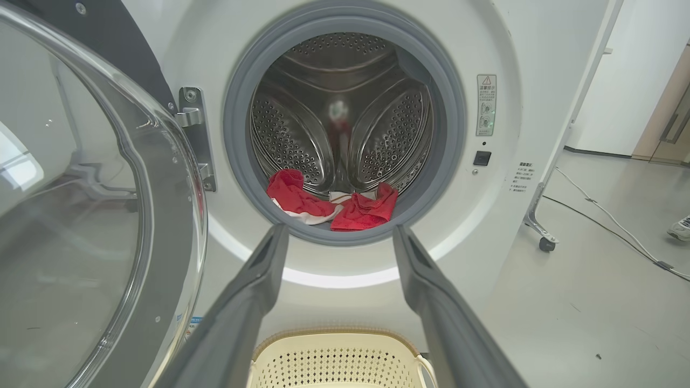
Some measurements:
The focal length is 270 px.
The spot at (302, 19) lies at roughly 29 cm from the camera.
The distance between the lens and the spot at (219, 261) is 39 cm.
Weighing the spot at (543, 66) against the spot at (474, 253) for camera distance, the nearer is the spot at (543, 66).
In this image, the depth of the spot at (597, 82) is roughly 215 cm.
